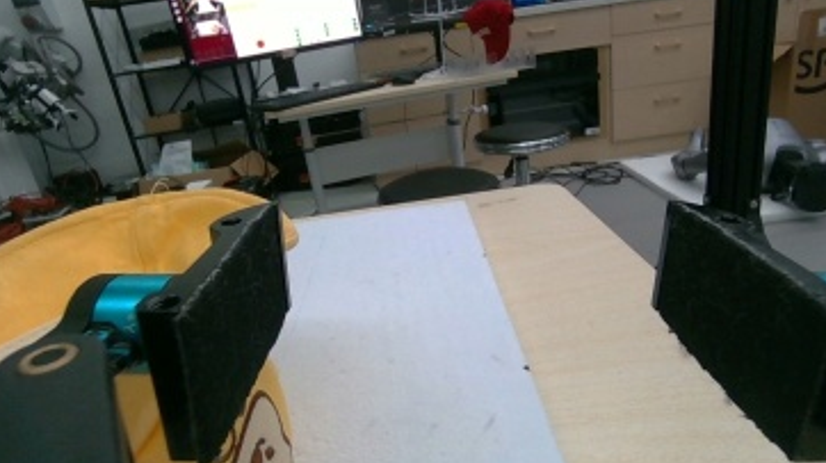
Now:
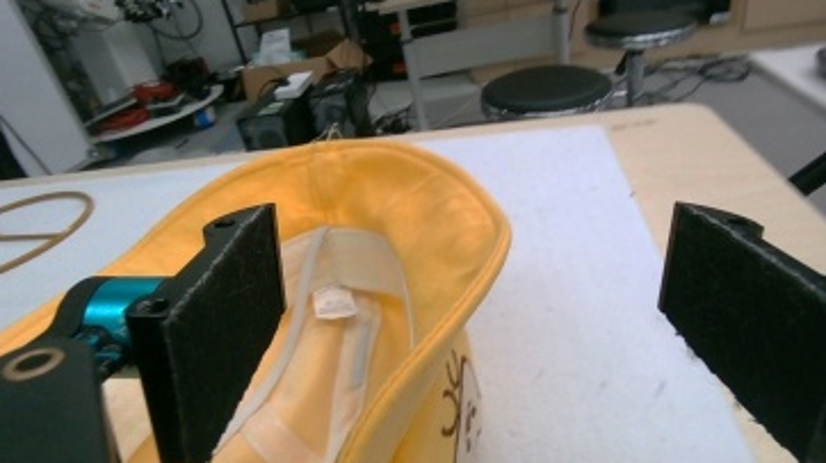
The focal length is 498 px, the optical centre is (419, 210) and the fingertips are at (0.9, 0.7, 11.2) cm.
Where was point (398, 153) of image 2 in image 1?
[220, 199]
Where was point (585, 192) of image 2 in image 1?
[441, 256]
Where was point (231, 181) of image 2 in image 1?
[35, 237]
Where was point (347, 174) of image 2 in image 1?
[169, 224]
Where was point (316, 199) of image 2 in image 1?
[135, 253]
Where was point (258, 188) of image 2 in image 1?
[71, 244]
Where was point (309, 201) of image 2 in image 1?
[127, 256]
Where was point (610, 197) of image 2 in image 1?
[464, 259]
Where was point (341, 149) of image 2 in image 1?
[165, 200]
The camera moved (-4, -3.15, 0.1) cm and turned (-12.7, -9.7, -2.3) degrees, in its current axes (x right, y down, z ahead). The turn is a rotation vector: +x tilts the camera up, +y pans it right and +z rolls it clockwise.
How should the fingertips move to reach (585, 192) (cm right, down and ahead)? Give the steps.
Match in image 1: (441, 256)
Lens distortion: small
Without the rotation = (441, 256) rotated by (12.7, 9.7, 2.3) degrees = (528, 147)
Shift in x = 528 − 585 = -57 px
Pixels from centre = 528 − 419 = 109 px
Depth = (focal length × move right − pixels from centre × move ahead) / shift = (498 × (-4) − 109 × 0.1) / (-57) = (-1992 − 10.9) / (-57) = -2002.9 / (-57) = 35.1 cm
Right of the camera = (x − centre x) × depth / focal length = (585 − 419) × 35.1 / 498 = 11.7 cm
Down from the camera = (y − centre y) × depth / focal length = (192 − 210) × 35.1 / 498 = -1.3 cm
Offset = (right, down, depth) − fingertips = (11.7, -1.3, 35.1) − (0.9, 0.7, 11.2) = (10.8, -2.0, 23.9) cm
Between the fingers? no
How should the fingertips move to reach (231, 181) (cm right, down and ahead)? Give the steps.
Match in image 1: (35, 237)
Lens distortion: small
Without the rotation = (35, 237) rotated by (12.7, 9.7, 2.3) degrees = (152, 116)
Shift in x = 152 − 231 = -79 px
Pixels from centre = 152 − 419 = -267 px
Depth = (focal length × move right − pixels from centre × move ahead) / shift = (498 × (-4) − (-267) × 0.1) / (-79) = (-1992 − (-26.7)) / (-79) = -1965.3 / (-79) = 24.9 cm
Right of the camera = (x − centre x) × depth / focal length = (231 − 419) × 24.9 / 498 = -9.4 cm
Down from the camera = (y − centre y) × depth / focal length = (181 − 210) × 24.9 / 498 = -1.4 cm
Offset = (right, down, depth) − fingertips = (-9.4, -1.4, 24.9) − (0.9, 0.7, 11.2) = (-10.3, -2.1, 13.7) cm
Between the fingers? no
